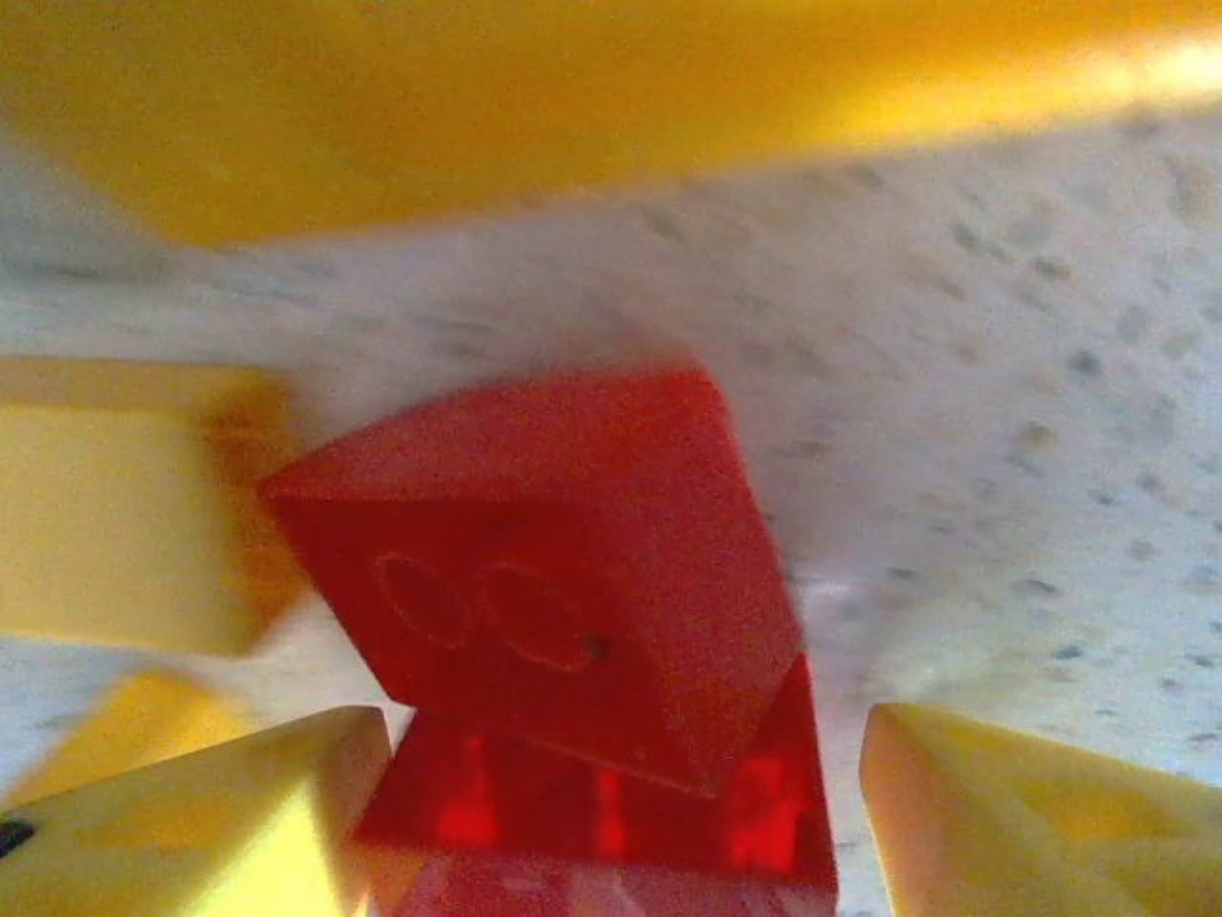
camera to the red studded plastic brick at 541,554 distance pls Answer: 0.061 m
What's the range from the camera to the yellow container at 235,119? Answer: 0.074 m
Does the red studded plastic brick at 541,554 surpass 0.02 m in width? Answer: yes
